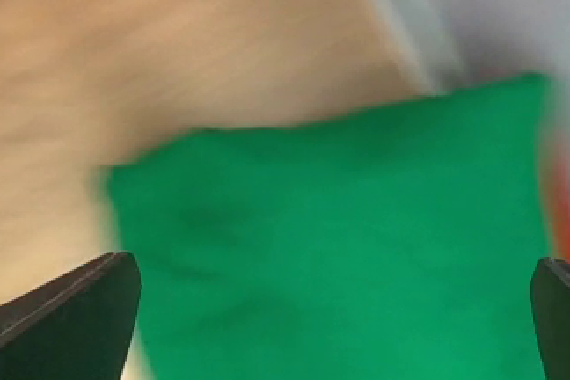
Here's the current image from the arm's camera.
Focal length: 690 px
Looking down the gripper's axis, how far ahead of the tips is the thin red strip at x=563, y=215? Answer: 15 cm
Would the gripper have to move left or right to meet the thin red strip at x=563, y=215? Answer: Right
